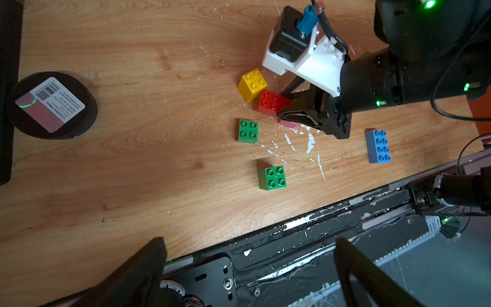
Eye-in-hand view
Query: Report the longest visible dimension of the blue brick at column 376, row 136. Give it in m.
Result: 0.062 meters
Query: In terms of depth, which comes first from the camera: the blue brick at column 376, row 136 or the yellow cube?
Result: The yellow cube
